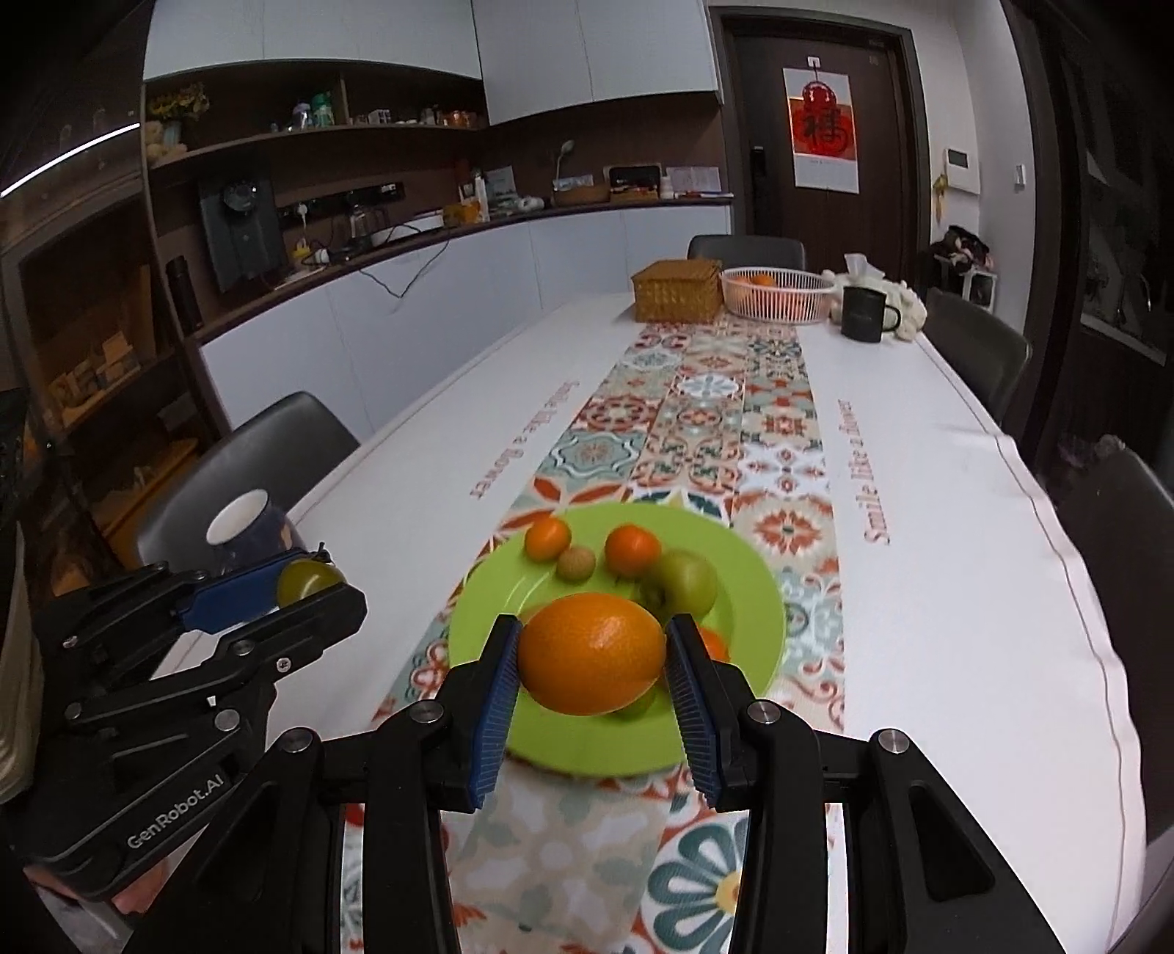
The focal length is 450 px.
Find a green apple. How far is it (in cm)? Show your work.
Position in the image: (682, 581)
Endpoints: (653, 564), (708, 611)
Apparent span = sqrt((708 - 653)**2 + (611 - 564)**2) = 72 px
Real span ~ 4.5 cm
Depth = focal length * real span / apparent span = 450 * 4.5 / 72 = 28.1 cm
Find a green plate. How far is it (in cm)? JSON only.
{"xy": [621, 743], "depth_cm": 21.9}
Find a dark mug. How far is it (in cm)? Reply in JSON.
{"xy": [862, 316], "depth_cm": 67.1}
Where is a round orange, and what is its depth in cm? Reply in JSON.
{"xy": [588, 650], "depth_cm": 10.1}
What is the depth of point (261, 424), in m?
0.502
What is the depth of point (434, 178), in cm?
165.8
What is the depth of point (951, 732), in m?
0.189
